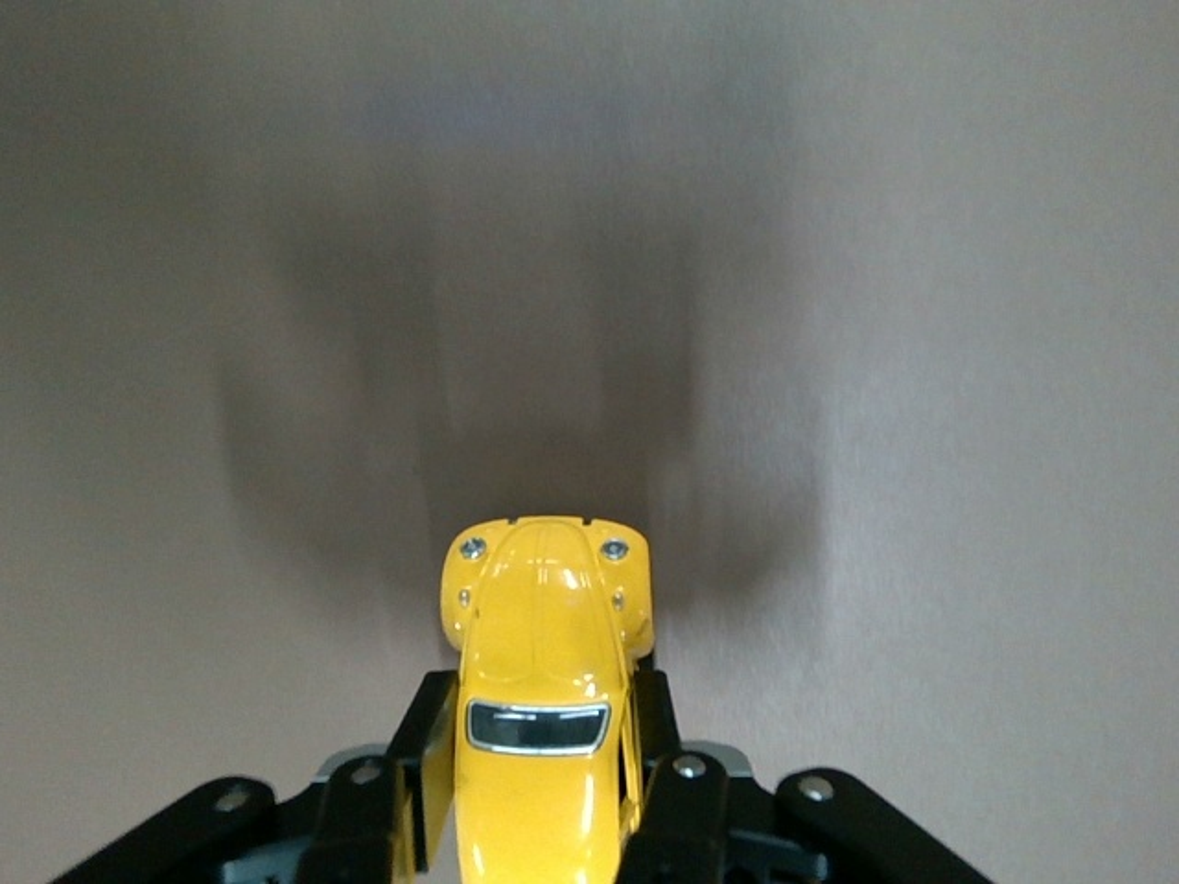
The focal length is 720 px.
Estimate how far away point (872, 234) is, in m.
0.156
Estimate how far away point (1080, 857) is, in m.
0.172
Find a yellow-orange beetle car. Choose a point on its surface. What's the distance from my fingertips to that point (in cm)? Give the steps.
Where the fingertips would meet: pixel (547, 704), depth ≈ 16.4 cm
Yellow-orange beetle car: pixel (546, 593), depth ≈ 13.9 cm
Forward = object depth - fingertip depth = 13.9 - 16.4 = -2.5 cm
Right of the fingertips ≈ 0.1 cm
Down from the fingertips ≈ -3.1 cm
Total distance = sqrt(forward^2 + right^2 + down^2) = sqrt((-2.5)^2 + 0.1^2 + (-3.1)^2) = 4.0 cm
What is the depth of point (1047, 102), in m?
0.149
